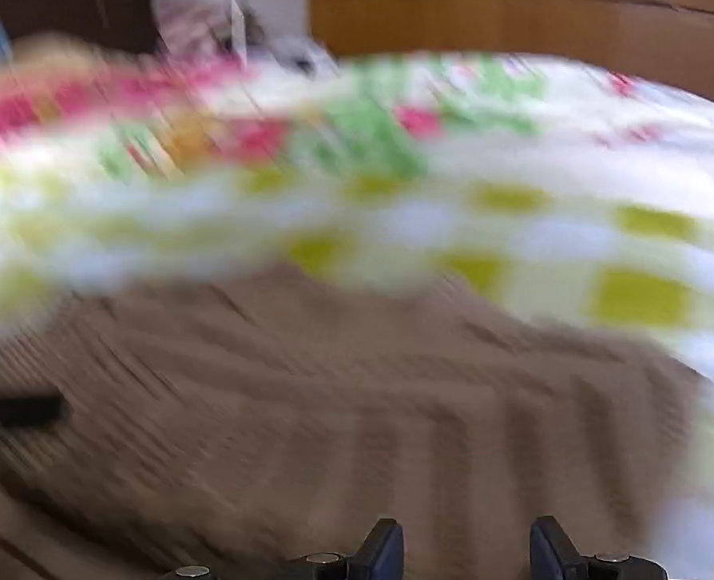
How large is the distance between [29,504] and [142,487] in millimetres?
60

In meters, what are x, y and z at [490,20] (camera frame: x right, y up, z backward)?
(0.443, 1.007, -2.001)

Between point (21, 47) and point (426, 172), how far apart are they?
116.8 centimetres

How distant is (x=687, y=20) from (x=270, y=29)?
151.0 cm

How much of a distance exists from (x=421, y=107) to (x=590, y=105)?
9.60 inches

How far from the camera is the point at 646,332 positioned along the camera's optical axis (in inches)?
10.85

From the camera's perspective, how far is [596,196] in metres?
0.421

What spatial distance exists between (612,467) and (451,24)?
7.136 ft

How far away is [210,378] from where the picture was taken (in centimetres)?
29.4

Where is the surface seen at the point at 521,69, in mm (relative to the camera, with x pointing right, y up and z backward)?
(256, 375, -923)

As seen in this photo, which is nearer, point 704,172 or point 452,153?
point 704,172

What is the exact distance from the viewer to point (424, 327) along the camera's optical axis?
31.0cm

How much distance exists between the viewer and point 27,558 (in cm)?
20.1

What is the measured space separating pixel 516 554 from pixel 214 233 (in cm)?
34.5

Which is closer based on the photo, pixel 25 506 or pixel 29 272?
pixel 25 506

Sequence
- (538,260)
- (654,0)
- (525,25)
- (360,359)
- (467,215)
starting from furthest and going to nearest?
(525,25) > (654,0) > (467,215) > (538,260) > (360,359)

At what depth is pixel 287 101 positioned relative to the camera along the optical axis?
0.875 metres

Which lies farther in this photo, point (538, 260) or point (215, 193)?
point (215, 193)

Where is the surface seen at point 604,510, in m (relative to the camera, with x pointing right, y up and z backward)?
(0.087, -0.077, -0.188)

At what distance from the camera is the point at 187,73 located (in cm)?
127.8

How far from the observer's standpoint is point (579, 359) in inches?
10.41

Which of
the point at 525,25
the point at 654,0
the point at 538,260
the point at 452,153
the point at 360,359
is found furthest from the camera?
the point at 525,25

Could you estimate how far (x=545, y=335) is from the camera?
0.943ft
